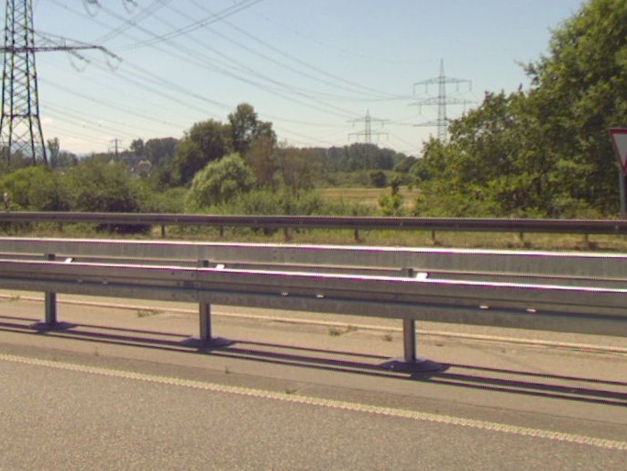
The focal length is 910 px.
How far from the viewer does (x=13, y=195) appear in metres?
19.7

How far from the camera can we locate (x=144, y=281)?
336 inches

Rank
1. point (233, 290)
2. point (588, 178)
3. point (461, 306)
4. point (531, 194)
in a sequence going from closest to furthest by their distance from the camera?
1. point (461, 306)
2. point (233, 290)
3. point (588, 178)
4. point (531, 194)

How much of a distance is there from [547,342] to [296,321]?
246 centimetres

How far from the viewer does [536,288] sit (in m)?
6.89

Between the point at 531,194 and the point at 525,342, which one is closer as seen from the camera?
the point at 525,342

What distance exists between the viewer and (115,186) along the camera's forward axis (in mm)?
50267

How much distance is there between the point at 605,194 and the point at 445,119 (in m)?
8.11

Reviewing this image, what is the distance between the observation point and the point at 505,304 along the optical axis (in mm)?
7042

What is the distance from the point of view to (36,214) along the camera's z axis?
20.3m

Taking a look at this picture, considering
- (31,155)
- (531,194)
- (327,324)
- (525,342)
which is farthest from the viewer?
(531,194)

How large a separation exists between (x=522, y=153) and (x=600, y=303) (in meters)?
33.5

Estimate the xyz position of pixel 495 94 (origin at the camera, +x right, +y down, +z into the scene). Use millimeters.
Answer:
(7901, -6210, 43017)

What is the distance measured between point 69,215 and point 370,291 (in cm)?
2131

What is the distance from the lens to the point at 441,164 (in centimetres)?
4591

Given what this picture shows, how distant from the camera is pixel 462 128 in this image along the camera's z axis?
4274 cm

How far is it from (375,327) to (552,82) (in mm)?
33428

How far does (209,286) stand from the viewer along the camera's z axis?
819 cm

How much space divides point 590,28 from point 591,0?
5.82ft

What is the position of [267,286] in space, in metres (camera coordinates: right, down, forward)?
(-0.42, 0.43, 7.99)

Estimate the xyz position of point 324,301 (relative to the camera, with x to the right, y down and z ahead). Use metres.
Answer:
(0.06, 0.51, 7.57)

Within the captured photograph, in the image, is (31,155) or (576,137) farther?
(576,137)

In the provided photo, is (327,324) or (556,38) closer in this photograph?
(327,324)
